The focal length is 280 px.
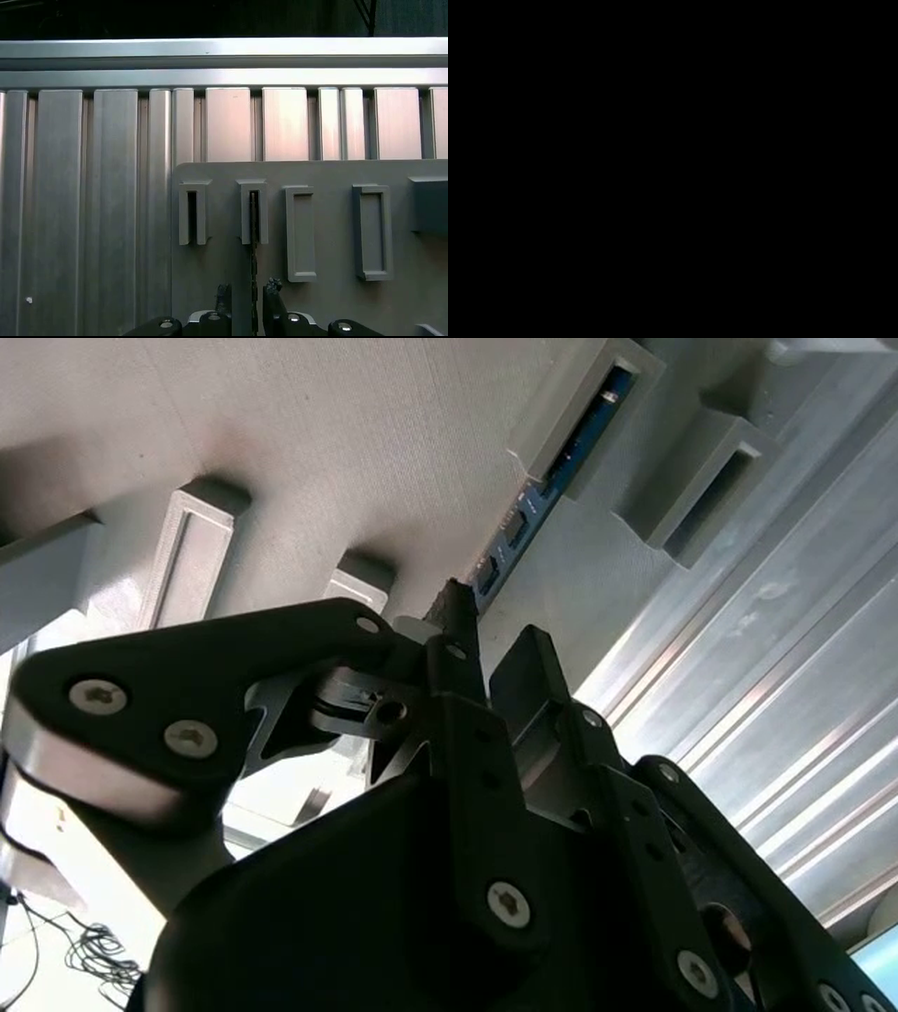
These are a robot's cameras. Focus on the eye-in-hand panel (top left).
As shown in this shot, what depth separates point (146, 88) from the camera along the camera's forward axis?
194 millimetres

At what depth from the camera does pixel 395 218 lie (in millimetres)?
183

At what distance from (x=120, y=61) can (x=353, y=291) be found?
223 millimetres

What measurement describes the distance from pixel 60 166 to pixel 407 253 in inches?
9.51

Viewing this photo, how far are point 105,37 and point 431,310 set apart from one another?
1.176 meters

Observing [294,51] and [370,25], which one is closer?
[294,51]

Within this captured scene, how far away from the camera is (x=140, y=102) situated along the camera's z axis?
197 millimetres

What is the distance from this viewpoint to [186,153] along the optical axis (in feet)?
0.626

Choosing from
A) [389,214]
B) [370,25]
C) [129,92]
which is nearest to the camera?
[389,214]

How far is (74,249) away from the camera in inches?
7.36

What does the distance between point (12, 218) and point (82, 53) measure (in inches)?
4.87

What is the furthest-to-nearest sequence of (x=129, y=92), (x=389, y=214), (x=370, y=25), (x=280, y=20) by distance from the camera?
(x=280, y=20)
(x=370, y=25)
(x=129, y=92)
(x=389, y=214)

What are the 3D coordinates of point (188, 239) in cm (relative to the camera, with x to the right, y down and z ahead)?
(-2.0, 4.0, 16.5)

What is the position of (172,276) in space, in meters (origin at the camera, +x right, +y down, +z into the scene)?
(-0.033, 0.069, 0.182)

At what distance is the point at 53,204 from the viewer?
0.188m

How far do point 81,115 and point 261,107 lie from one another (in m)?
0.126

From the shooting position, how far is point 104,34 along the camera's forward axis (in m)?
1.021

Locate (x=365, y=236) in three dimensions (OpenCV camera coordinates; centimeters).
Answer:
(9.0, 4.1, 17.4)

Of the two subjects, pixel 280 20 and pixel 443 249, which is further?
pixel 280 20

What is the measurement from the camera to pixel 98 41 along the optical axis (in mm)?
196

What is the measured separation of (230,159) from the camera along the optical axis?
0.190 m

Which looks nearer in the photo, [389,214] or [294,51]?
[389,214]

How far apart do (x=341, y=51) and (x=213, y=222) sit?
0.149 metres
